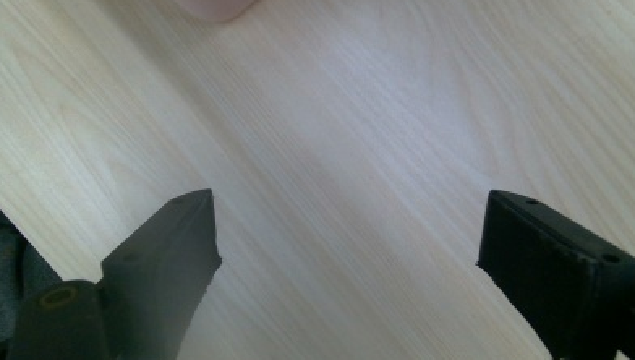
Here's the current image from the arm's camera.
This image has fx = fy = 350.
**How much is the distance from the surface at column 259, row 224 to the surface at column 525, row 122 (inches)?**
6.4 in

**Find the depth of the surface at column 564, row 315. In inches, please.**
2.7 in

**what's the gap in depth from the surface at column 259, row 224 to the surface at column 33, row 266
In inches, please.**
3.3 in

**What depth does the camera see the surface at column 328, row 271 at (inches)?**
8.2 in

